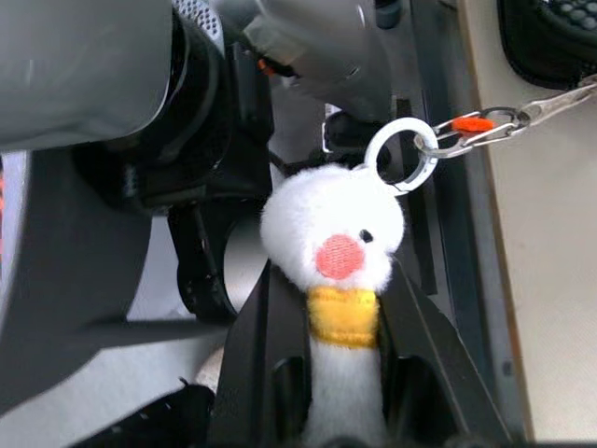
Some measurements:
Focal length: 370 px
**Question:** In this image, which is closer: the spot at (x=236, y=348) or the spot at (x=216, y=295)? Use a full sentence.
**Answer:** Between the spot at (x=236, y=348) and the spot at (x=216, y=295), the one that comes first in depth is the spot at (x=236, y=348).

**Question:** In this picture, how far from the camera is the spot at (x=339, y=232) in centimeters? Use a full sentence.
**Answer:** The camera is separated from the spot at (x=339, y=232) by 7.3 centimetres.

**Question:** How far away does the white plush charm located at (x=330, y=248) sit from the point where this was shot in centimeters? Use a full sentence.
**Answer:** From where the picture was taken, the white plush charm located at (x=330, y=248) is about 7.2 centimetres away.

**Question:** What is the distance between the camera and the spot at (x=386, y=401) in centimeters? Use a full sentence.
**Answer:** The range from the camera to the spot at (x=386, y=401) is 6.7 centimetres.

